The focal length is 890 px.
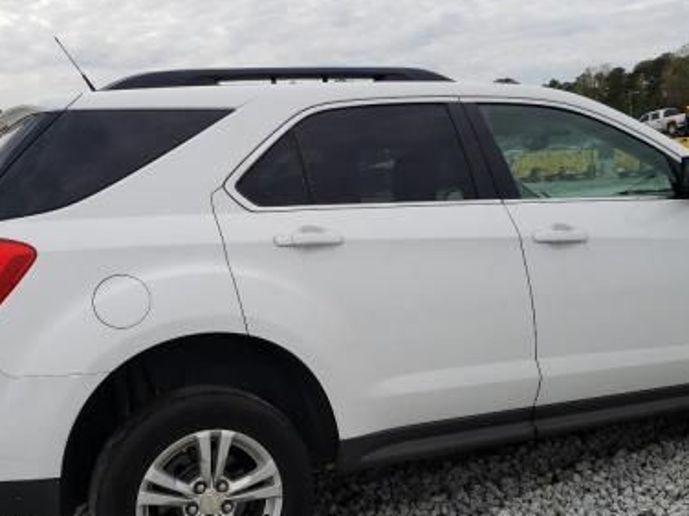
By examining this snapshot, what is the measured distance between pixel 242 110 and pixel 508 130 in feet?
3.68

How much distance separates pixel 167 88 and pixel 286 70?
1.70 ft

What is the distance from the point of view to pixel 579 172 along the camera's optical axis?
12.4 feet

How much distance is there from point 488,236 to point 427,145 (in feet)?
1.46

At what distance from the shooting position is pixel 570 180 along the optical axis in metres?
3.74

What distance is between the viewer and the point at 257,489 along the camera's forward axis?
9.95 feet

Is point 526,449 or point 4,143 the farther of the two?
point 526,449

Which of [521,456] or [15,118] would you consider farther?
[521,456]

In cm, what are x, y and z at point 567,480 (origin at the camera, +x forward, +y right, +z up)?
(398, 102, -102)

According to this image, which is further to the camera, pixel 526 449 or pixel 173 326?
pixel 526 449

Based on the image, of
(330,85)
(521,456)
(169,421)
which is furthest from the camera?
(521,456)

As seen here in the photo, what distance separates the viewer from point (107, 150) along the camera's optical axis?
10.3 feet

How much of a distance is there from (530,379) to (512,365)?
0.11 metres

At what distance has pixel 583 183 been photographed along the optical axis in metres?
3.76

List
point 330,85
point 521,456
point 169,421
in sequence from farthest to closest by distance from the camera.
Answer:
point 521,456 → point 330,85 → point 169,421

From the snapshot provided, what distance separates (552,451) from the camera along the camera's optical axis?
171 inches

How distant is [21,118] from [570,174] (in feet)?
7.15

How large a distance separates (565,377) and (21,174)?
2.16m

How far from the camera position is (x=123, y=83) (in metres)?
3.42

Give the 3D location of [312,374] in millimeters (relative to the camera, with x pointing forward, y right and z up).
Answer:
(3148, -113, -415)

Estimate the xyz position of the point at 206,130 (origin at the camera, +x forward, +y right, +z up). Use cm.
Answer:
(323, -49, 45)

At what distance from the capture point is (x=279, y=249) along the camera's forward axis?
10.2 ft

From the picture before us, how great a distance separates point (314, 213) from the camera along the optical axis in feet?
10.6
